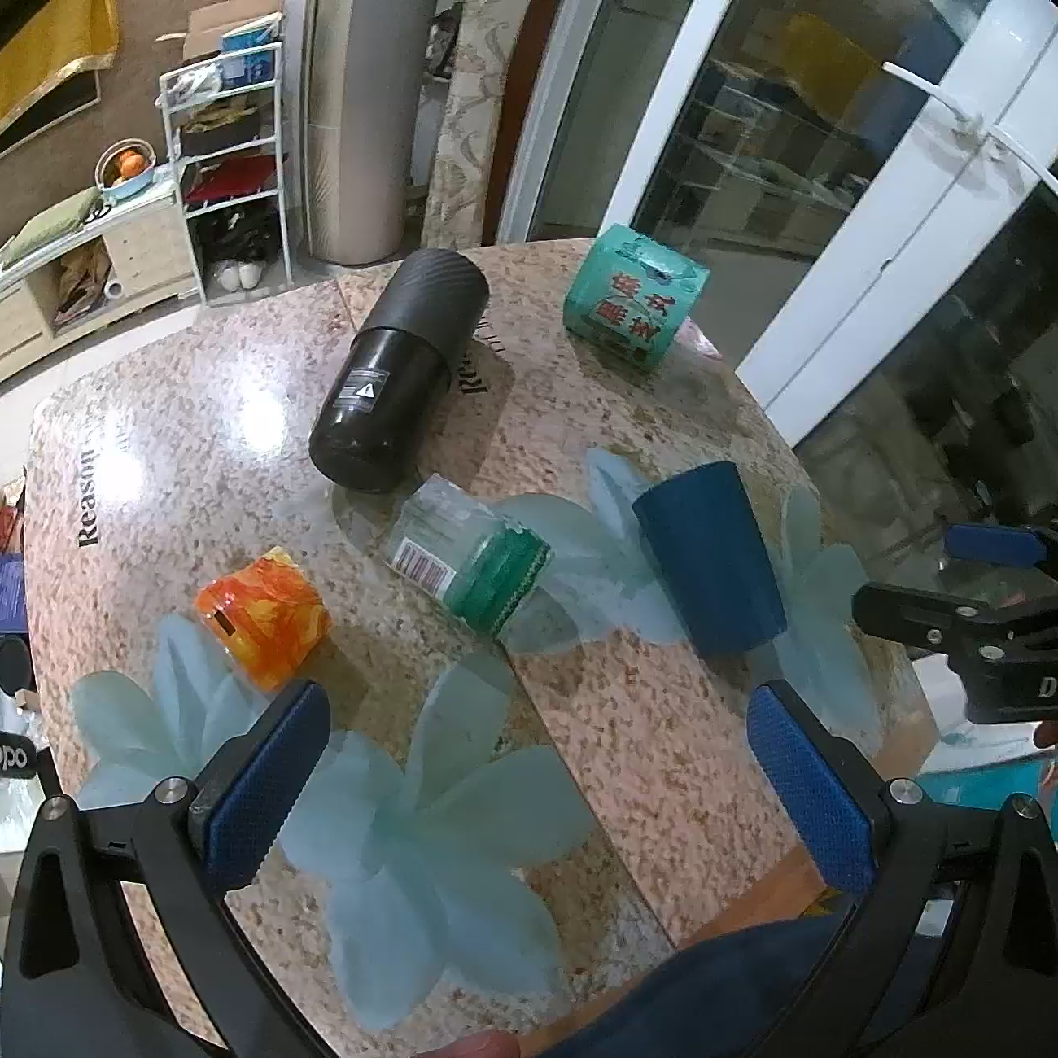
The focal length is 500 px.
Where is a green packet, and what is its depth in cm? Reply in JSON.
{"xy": [468, 556], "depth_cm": 25.0}
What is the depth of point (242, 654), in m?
0.201
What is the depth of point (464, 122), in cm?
99.4
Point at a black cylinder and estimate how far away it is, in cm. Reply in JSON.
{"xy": [414, 336], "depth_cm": 28.6}
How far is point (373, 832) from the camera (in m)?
0.234
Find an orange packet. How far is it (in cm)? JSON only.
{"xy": [264, 611], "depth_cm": 21.2}
